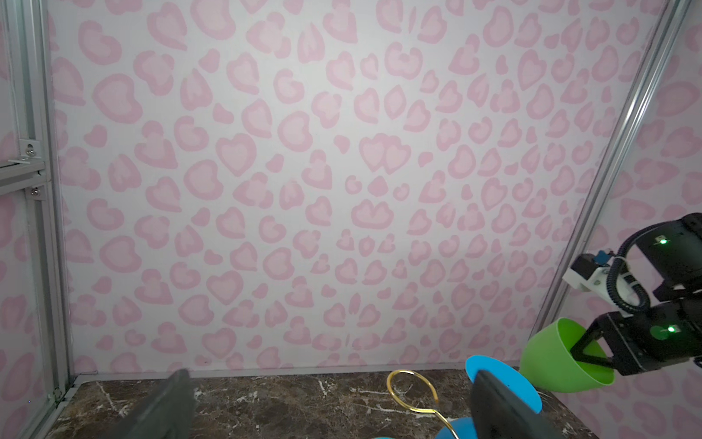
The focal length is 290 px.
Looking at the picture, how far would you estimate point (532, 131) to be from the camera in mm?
726

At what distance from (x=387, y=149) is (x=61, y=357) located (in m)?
0.753

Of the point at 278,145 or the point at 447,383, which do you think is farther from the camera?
the point at 447,383

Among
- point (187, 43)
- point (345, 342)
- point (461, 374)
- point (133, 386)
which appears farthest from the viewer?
point (461, 374)

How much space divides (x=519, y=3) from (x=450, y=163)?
0.326m

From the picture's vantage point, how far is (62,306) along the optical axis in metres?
0.499

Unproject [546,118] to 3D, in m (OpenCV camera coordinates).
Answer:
(0.460, -0.224, 0.727)

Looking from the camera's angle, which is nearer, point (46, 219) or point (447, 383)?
point (46, 219)

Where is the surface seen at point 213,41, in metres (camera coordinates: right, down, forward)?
(-0.236, -0.285, 0.480)

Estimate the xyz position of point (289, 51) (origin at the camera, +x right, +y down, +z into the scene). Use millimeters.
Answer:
(-115, -287, 523)

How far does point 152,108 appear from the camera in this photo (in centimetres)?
47.5

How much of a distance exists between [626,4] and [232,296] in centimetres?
105.7

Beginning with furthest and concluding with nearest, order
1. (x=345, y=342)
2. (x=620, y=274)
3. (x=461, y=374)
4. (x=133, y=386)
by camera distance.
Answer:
(x=461, y=374)
(x=345, y=342)
(x=133, y=386)
(x=620, y=274)

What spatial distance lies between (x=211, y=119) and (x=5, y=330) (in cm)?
45.1

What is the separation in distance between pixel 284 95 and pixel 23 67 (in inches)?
15.02

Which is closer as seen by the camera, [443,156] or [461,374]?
[443,156]

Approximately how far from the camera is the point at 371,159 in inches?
24.76

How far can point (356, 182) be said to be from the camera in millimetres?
632

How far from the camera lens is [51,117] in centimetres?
42.5

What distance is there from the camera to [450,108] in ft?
2.138

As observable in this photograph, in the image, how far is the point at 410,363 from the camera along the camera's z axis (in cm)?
81.7

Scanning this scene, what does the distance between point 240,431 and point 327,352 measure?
25.9cm

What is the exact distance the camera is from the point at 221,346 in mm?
636
